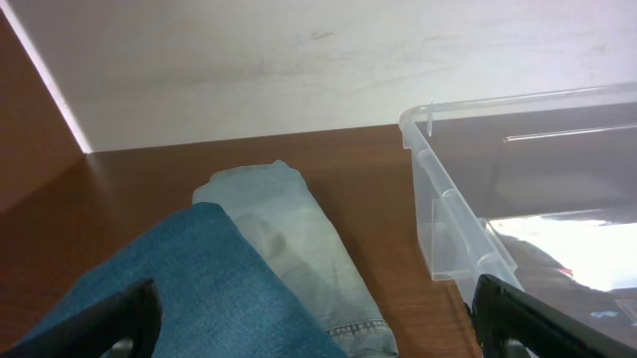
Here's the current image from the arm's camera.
[INFO] sideways offset of the denim at (x=262, y=194) from fingertips: Left: 6 centimetres.
